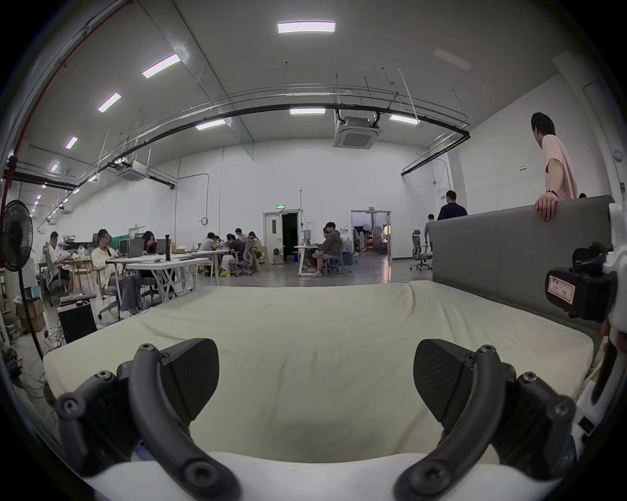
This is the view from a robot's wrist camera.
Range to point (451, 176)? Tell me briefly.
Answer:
Approximately 19.4 ft.
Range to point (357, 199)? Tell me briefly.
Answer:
Approximately 23.5 ft.
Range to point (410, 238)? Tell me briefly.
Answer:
Approximately 23.9 ft.
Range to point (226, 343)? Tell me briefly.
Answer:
Approximately 1.8 ft.
